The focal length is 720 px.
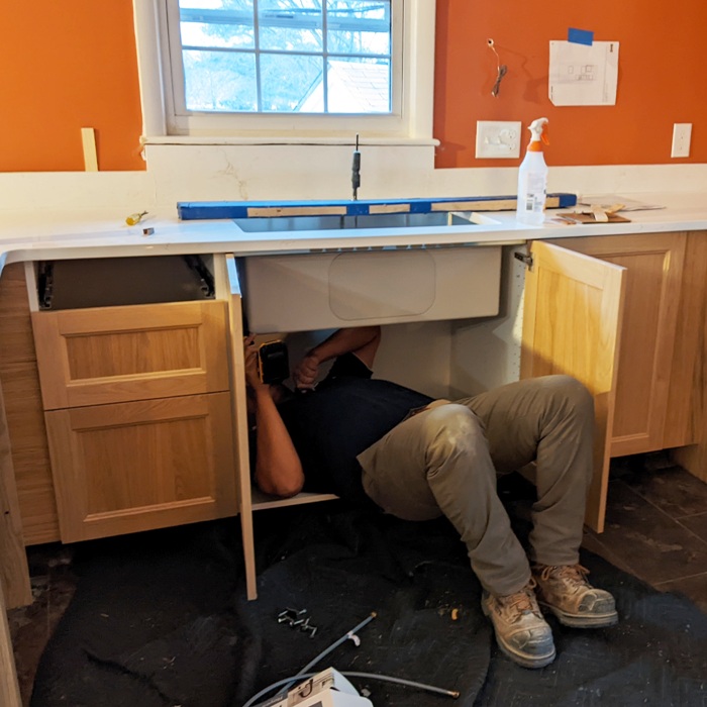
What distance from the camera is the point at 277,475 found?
1.62m

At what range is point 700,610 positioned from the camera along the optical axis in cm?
153

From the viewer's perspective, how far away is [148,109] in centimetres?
197

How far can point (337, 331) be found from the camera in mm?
1857

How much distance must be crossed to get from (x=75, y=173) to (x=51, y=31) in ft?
1.18

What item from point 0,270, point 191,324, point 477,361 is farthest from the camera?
point 477,361

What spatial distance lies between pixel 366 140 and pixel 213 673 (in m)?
1.51

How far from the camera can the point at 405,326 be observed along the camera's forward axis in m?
2.23

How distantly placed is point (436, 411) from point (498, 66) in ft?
4.33

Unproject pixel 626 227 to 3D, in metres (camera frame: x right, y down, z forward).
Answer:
(0.68, -0.31, 1.79)

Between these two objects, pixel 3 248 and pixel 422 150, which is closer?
pixel 3 248

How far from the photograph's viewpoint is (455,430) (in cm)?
138

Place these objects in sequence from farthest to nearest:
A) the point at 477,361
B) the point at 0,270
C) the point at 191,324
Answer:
the point at 477,361 > the point at 191,324 > the point at 0,270

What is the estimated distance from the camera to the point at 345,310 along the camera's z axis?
5.58 ft

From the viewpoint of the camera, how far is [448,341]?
2.27 meters

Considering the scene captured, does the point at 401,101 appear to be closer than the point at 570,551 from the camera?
No

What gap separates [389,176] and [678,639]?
57.7 inches

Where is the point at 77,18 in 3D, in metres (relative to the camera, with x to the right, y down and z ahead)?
(-0.72, -0.88, 1.88)

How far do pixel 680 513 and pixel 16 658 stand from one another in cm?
163

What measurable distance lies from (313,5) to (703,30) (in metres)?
1.33

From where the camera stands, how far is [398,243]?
1.67 m

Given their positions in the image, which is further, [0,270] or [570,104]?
[570,104]

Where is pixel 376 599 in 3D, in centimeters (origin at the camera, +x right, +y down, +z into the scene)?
(5, 54, 157)
